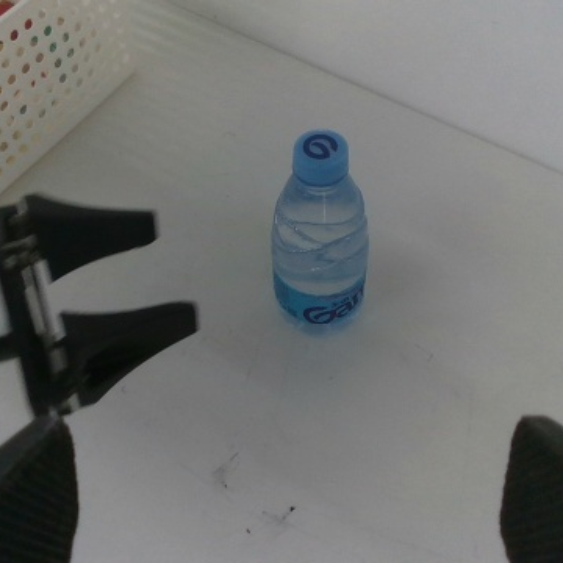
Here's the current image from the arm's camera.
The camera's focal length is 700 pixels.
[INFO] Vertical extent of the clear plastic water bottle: 170 millimeters
